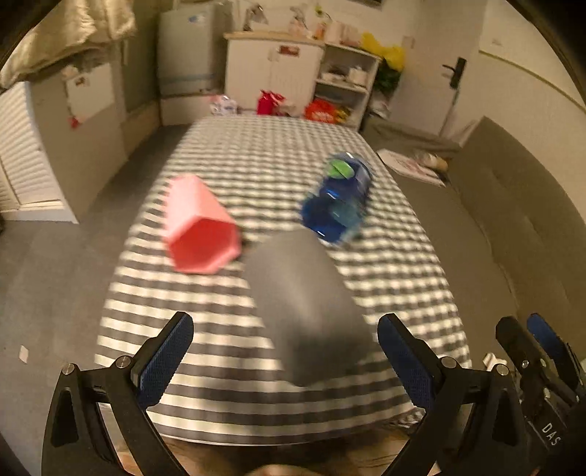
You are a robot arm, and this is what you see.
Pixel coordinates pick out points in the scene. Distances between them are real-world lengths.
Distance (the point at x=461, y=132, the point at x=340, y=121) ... 1.114 m.
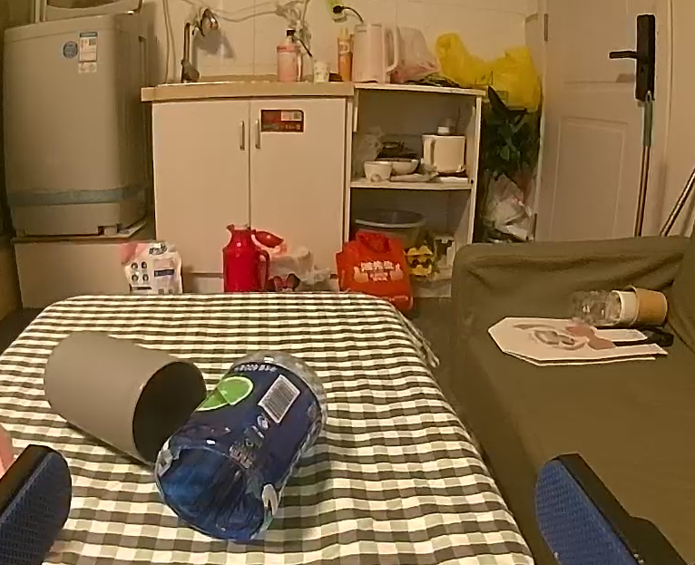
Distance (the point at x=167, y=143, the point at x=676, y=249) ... 1.658 m.
